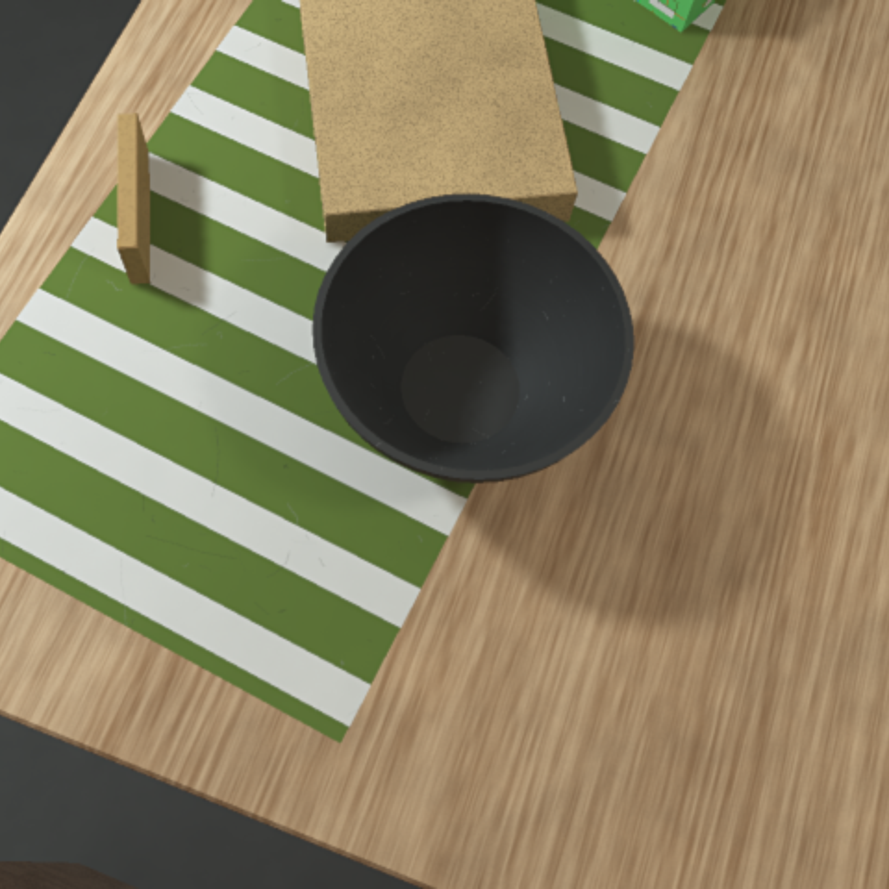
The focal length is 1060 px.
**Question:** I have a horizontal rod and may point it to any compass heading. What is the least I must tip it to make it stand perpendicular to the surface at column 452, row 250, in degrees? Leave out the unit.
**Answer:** 30

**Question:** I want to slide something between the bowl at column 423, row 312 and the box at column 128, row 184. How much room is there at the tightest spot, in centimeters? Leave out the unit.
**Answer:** 10.9

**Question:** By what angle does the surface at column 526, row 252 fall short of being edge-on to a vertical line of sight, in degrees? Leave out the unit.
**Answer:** 27

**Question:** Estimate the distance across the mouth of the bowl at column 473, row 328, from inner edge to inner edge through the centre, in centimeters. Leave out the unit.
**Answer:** 14.0

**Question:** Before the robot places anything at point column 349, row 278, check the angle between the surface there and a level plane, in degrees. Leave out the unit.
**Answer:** 72

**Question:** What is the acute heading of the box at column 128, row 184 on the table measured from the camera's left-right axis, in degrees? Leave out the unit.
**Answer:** 84

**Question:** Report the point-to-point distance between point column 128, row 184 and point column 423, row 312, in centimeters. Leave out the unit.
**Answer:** 16.8

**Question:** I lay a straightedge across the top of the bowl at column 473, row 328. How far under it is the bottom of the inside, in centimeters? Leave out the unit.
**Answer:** 6.5

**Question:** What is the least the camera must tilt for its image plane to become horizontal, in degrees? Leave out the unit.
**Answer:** 22

